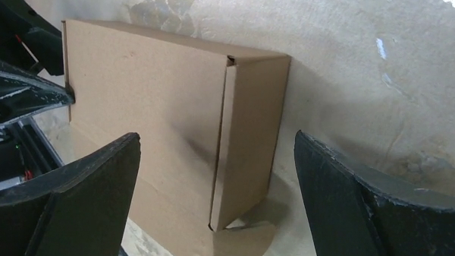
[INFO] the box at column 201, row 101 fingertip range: 2.0 centimetres
